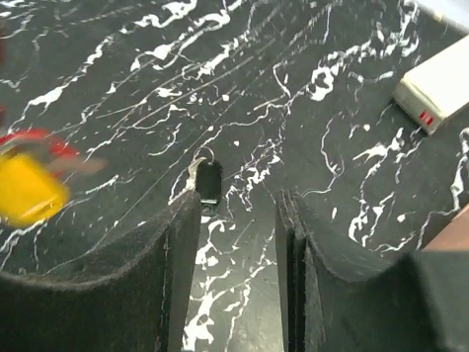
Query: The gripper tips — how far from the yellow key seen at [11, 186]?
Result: Close to 8.0 cm.
